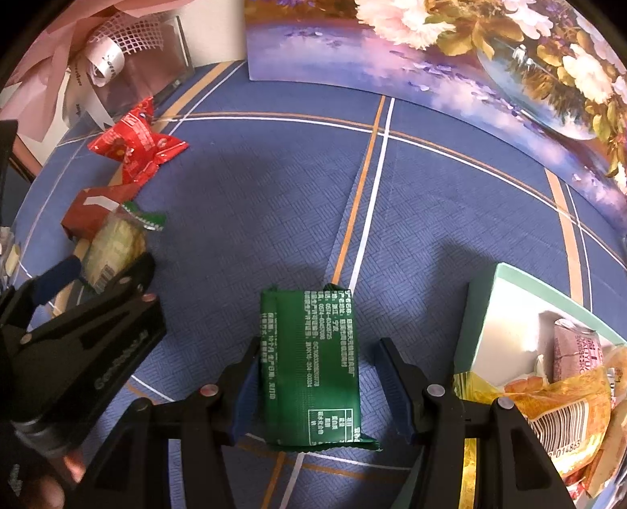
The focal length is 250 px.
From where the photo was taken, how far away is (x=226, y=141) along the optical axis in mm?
186

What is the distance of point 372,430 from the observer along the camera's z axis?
0.332 ft

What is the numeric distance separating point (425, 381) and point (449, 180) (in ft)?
0.493

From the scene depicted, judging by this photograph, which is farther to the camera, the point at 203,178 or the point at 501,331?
the point at 203,178

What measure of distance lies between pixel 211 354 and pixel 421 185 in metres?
0.174

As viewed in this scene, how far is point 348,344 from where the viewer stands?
0.098m

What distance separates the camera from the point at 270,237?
14.7cm

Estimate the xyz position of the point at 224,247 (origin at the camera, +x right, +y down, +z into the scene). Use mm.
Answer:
(-55, -5, 145)

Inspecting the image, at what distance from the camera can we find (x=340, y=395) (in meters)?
0.089

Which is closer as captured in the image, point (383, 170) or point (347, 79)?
point (383, 170)

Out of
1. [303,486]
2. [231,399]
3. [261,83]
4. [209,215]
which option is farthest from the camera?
[261,83]

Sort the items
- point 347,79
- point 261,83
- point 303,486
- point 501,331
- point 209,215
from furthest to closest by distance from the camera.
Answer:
point 261,83, point 347,79, point 209,215, point 501,331, point 303,486

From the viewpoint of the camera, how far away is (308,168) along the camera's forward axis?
168 millimetres

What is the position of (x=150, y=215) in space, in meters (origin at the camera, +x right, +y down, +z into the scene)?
(-0.123, -0.032, 0.155)

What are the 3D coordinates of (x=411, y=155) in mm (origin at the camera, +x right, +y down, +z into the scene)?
(76, -80, 173)

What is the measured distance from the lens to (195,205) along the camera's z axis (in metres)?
0.160

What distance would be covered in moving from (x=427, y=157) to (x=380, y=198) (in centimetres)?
6.6

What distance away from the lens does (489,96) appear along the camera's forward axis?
0.526ft

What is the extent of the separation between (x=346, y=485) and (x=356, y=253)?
134mm

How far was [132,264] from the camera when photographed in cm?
11.6

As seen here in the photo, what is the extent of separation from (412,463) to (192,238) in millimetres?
192

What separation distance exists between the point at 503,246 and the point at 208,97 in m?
0.323
